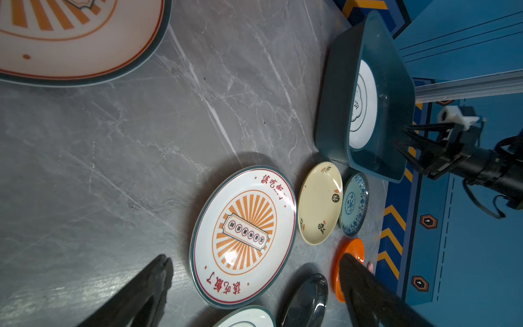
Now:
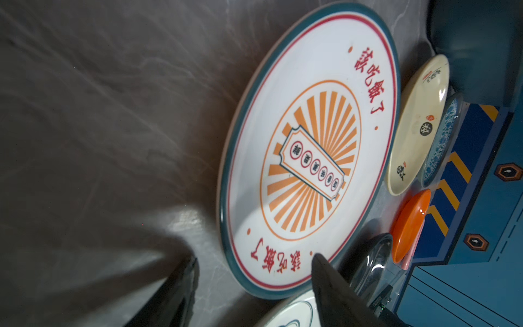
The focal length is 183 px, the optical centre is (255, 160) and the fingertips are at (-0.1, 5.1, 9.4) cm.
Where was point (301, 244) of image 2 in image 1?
[241, 278]
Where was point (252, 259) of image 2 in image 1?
[207, 283]
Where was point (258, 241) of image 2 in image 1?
[211, 273]
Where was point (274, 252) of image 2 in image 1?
[221, 281]
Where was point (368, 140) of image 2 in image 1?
[281, 213]
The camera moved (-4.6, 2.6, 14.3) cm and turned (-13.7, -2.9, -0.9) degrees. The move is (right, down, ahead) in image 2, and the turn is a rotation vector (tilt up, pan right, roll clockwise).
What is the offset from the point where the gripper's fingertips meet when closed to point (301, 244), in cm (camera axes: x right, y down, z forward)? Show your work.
Match in image 1: (241, 278)
Lens distortion: small
Without the rotation = (241, 278) rotated by (13.7, 2.9, 0.9) degrees = (250, 223)
Parallax in x = 250 - 301 = -51 px
Pixels from centre = 250 - 255 = -5 px
Depth = (focal length × move right - pixels from centre × move ahead) / parallax = (183 × (-4.6) - (-5) × 14.3) / (-51) = (-841.8 - (-71.5)) / (-51) = -770.3 / (-51) = 15.1 cm
Right of the camera ≈ 3.8 cm
Down from the camera ≈ 6.5 cm
From the fingertips = (right, down, depth) - fingertips = (3.8, 6.5, 15.1) - (-0.1, 5.1, 9.4) = (3.9, 1.4, 5.7) cm
Would closing now pinch that exact spot? no
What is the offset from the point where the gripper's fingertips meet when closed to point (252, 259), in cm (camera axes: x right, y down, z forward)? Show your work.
Match in image 1: (207, 283)
Lens distortion: small, but non-square pixels can throw off triangulation
Estimated depth ≈ 11.0 cm
Right of the camera ≈ -0.1 cm
Down from the camera ≈ 5.5 cm
From the fingertips = (right, down, depth) - fingertips = (-0.1, 5.5, 11.0) - (-0.1, 5.1, 9.4) = (0.0, 0.4, 1.6) cm
Would closing now pinch that exact spot? maybe
